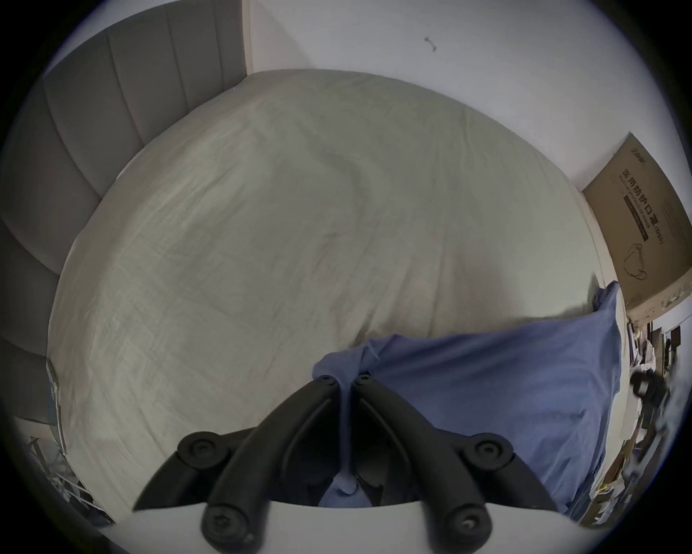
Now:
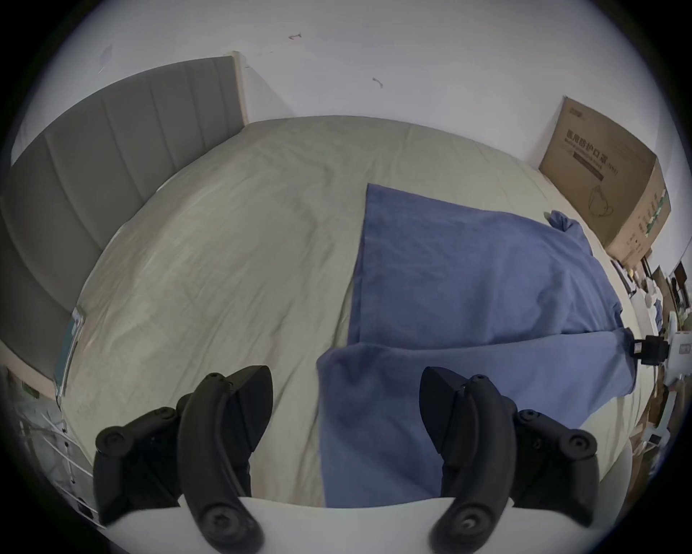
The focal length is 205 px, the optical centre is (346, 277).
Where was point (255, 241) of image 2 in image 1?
[216, 364]
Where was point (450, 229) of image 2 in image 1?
[518, 349]
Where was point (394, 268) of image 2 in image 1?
hidden
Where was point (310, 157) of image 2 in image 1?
[324, 141]
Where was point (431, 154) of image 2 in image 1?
[497, 165]
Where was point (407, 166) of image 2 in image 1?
[475, 190]
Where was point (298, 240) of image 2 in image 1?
[288, 382]
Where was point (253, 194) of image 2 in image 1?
[215, 227]
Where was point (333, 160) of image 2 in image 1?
[364, 155]
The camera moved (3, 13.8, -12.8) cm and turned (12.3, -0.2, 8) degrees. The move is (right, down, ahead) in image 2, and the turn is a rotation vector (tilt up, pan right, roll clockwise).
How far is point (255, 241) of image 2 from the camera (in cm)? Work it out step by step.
In image 1: (216, 364)
Lens distortion: too large to triangulate
Depth ~ 22.6 cm
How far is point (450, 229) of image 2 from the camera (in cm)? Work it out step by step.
In image 1: (518, 349)
Lens distortion: too large to triangulate
Depth ~ 25.3 cm
